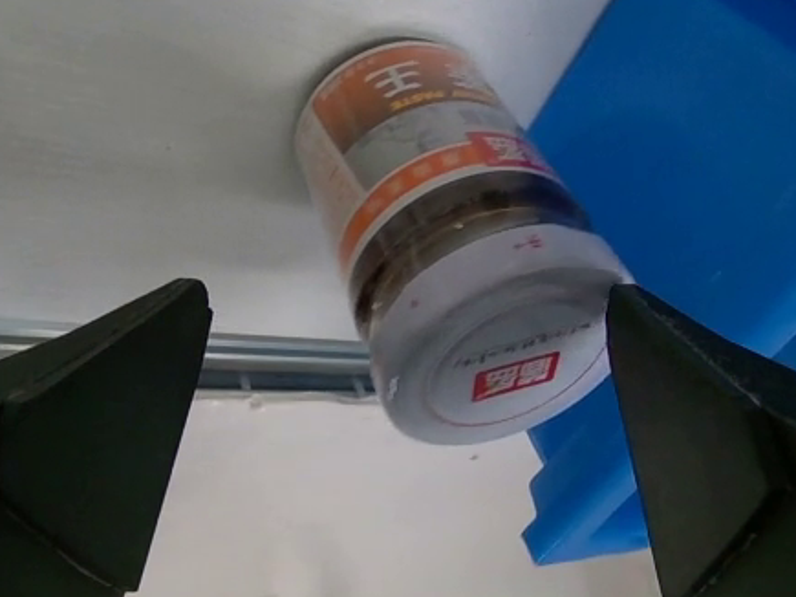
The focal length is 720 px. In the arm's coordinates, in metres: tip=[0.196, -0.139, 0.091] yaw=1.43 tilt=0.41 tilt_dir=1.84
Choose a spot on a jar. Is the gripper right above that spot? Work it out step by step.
Jar: at (452, 268)
Spot straight below the gripper: (403, 298)
Offset right in the image ≈ 0.009 m
Offset up in the image ≈ 0.010 m
Image right, in the arm's axes = (cos(yaw), sin(yaw)) = (cos(1.43), sin(1.43)) = (0.140, 0.990)
Image up, in the arm's axes = (-sin(yaw), cos(yaw)) = (-0.990, 0.140)
Move = offset right × image right + offset up × image up = 0.009 × (0.140, 0.990) + 0.010 × (-0.990, 0.140) = (-0.009, 0.010) m
Goal = tip + move = (0.196, -0.139) + (-0.009, 0.010) = (0.187, -0.129) m
Length of the move = √((-0.009)² + 0.010²) = 0.013 m
Lined up (within 0.02 m)? 0.013 < 0.02, so yes
